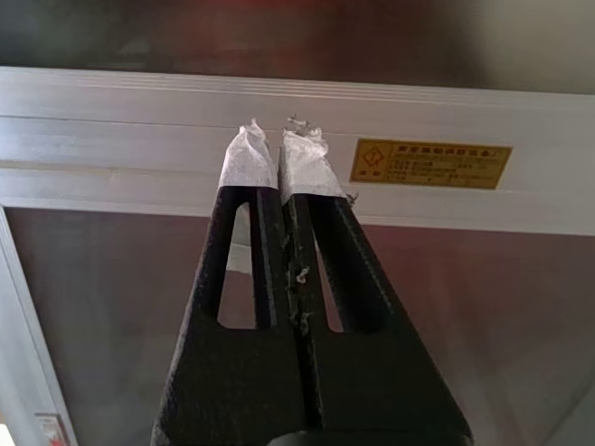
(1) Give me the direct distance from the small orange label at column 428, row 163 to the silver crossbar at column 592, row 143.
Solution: approximately 94 mm
